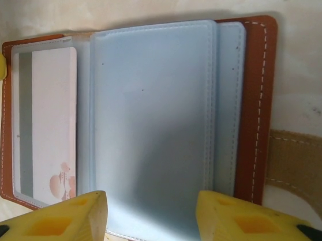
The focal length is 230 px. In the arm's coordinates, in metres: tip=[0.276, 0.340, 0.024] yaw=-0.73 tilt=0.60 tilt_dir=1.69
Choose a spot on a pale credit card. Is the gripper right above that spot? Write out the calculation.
Pale credit card: at (54, 125)
Going straight down, the gripper lands at: (158, 196)
Error right in the image ≈ -0.060 m
Error up in the image ≈ 0.028 m
Image right, in the arm's axes = (cos(yaw), sin(yaw)) = (cos(-0.73), sin(-0.73)) = (0.745, -0.667)
Image up, in the arm's axes = (-sin(yaw), cos(yaw)) = (0.667, 0.745)
Move = error right × image right + error up × image up = -0.060 × (0.745, -0.667) + 0.028 × (0.667, 0.745) = (-0.026, 0.061) m
Goal = tip + move = (0.276, 0.340) + (-0.026, 0.061) = (0.250, 0.401) m
Distance to move = √((-0.026)² + 0.061²) = 0.066 m
Lined up (within 0.02 m)? 0.066 ≥ 0.02, so no
